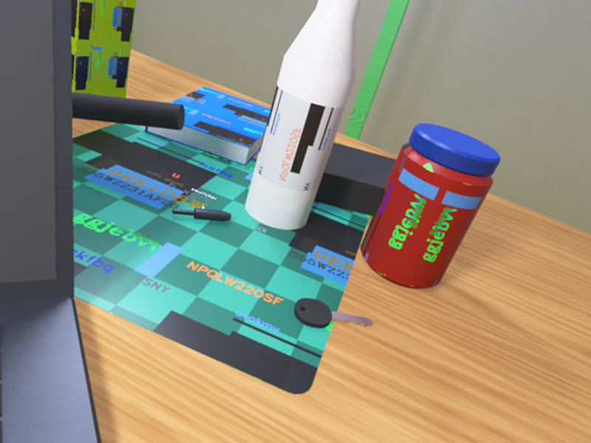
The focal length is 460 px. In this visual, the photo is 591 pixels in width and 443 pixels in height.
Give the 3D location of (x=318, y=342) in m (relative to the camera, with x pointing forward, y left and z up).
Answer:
(0.296, -0.015, -0.078)

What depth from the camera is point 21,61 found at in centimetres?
23.6

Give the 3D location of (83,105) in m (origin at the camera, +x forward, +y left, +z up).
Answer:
(0.385, 0.177, 0.097)

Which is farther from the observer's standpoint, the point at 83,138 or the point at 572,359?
the point at 83,138

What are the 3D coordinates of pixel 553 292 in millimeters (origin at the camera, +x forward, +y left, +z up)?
(457, -256, -70)

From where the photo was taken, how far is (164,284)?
302 mm

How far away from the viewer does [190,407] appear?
0.23 metres

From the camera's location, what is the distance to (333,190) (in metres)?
0.47

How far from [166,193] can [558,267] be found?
428 millimetres

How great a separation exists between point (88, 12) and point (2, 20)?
0.847 feet

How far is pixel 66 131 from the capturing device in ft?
0.82

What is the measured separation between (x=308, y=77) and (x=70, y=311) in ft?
0.75

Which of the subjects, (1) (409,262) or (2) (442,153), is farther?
(1) (409,262)

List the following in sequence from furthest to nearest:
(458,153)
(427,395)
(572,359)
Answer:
(572,359)
(458,153)
(427,395)

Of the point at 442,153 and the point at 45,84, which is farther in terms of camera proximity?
the point at 442,153

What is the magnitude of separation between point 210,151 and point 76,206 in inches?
7.40

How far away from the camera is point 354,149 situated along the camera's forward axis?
0.56 metres

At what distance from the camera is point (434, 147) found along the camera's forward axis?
1.095 feet

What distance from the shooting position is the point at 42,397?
199 millimetres

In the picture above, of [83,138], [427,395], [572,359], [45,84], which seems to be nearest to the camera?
[45,84]

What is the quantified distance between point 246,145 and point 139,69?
0.33 m

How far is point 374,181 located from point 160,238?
23.2 cm

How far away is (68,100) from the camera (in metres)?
0.25
